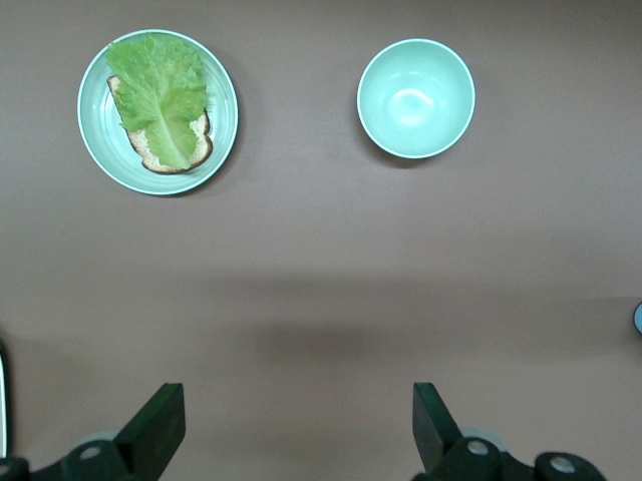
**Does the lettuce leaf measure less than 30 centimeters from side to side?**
yes

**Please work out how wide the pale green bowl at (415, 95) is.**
13.5 centimeters

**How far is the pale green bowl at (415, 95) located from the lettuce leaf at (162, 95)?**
30.9 centimeters

